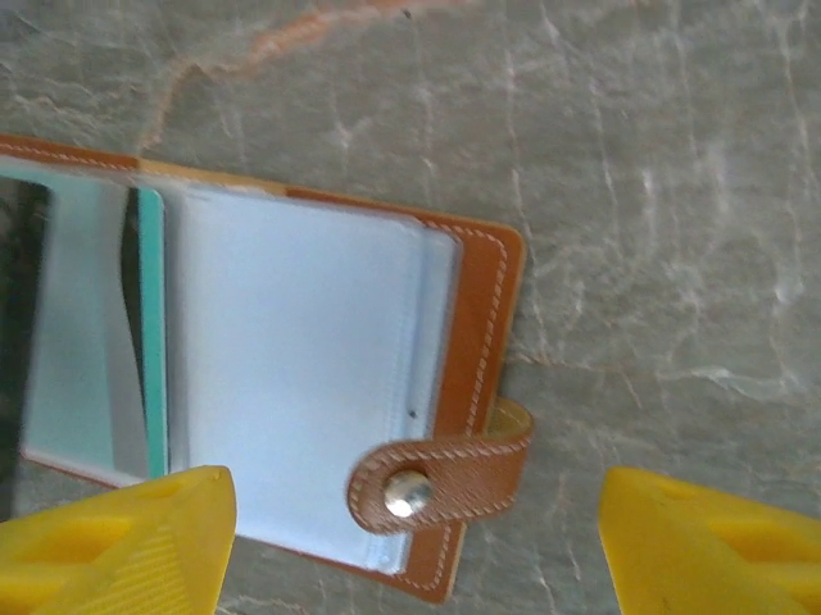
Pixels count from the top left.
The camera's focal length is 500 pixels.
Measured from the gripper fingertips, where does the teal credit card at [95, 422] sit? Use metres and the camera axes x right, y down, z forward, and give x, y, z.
-0.096, 0.000, 0.055

